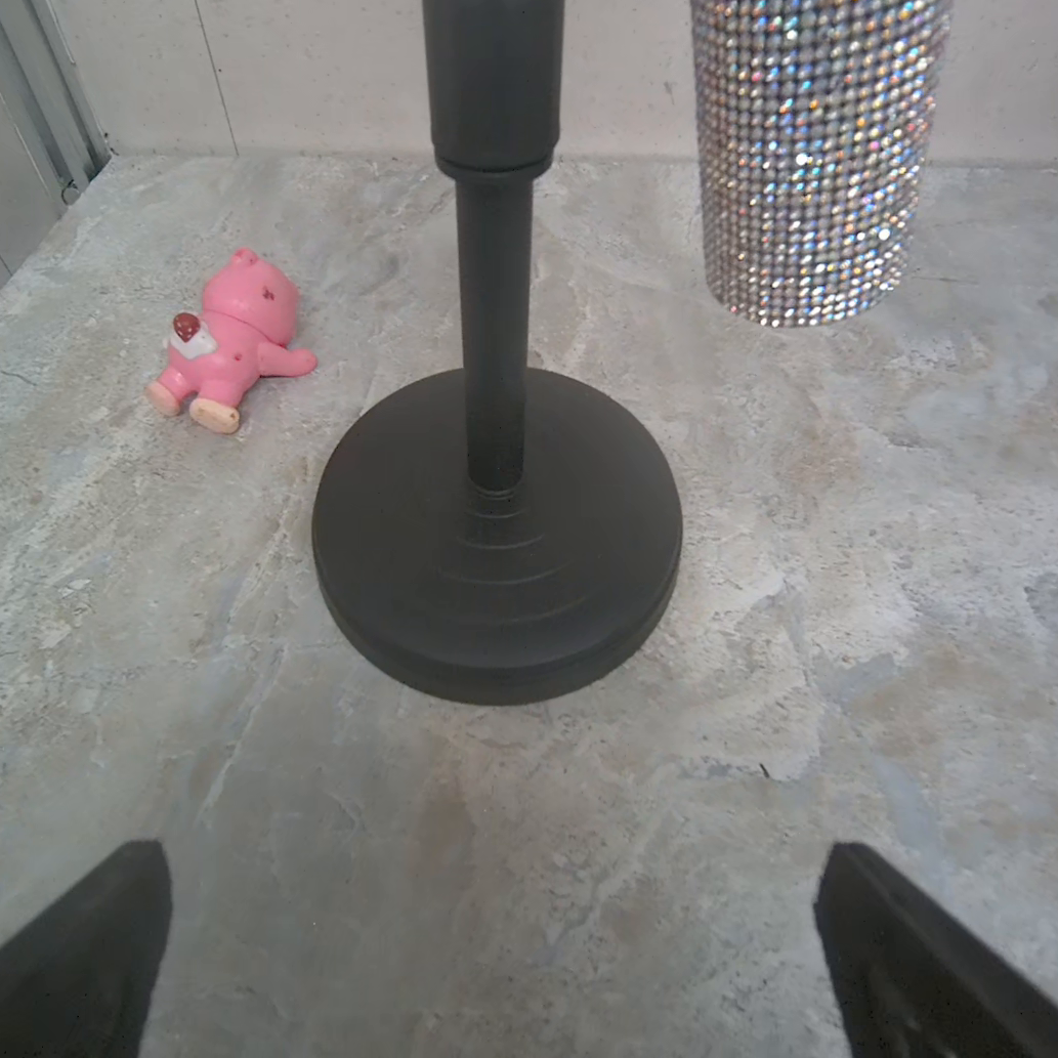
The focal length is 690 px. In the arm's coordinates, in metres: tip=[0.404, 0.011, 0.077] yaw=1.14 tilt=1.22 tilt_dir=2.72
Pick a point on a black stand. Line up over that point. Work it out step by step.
Black stand: at (500, 505)
Spot straight below the gripper: (502, 963)
Gap right in the picture ≈ 0.000 m
Gap up in the picture ≈ 0.101 m
Picture right, in the arm's axes = (cos(yaw), sin(yaw)) = (cos(1.14), sin(1.14)) = (0.418, 0.909)
Picture up, in the arm's axes = (-sin(yaw), cos(yaw)) = (-0.909, 0.418)
Move = gap right × picture right + gap up × picture up = 0.000 × (0.418, 0.909) + 0.101 × (-0.909, 0.418) = (-0.092, 0.042) m
Goal = tip + move = (0.404, 0.011) + (-0.092, 0.042) = (0.312, 0.053) m
Length of the move = √((-0.092)² + 0.042²) = 0.101 m
Lined up to begin with (within 0.02 m)? 0.101 ≥ 0.02, so no
